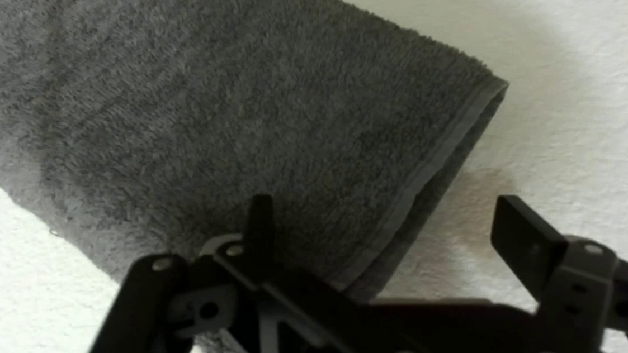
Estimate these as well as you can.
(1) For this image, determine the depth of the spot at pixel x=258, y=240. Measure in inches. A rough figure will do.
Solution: Approximately 5 inches.
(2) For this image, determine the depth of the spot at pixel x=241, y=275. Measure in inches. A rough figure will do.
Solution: Approximately 4 inches.
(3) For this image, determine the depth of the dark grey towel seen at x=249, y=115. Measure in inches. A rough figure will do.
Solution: Approximately 7 inches.
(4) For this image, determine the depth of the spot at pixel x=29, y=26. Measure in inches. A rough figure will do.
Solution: Approximately 8 inches.
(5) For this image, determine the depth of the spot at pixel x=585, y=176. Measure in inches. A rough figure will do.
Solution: Approximately 8 inches.
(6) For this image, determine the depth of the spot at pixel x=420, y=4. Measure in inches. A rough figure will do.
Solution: Approximately 11 inches.
